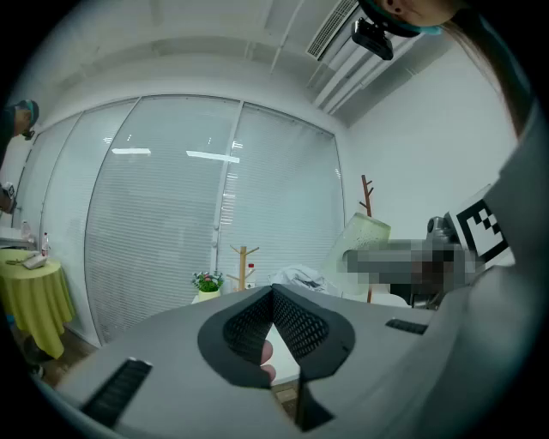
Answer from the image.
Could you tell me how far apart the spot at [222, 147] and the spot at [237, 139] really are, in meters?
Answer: About 0.143 m
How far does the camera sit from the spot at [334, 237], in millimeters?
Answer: About 1082 mm
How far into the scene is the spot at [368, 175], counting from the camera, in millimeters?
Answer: About 1149 mm
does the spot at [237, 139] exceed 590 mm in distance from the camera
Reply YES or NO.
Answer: YES
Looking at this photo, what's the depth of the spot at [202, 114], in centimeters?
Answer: About 82.3 cm
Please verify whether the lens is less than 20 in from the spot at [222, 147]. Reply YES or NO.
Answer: NO
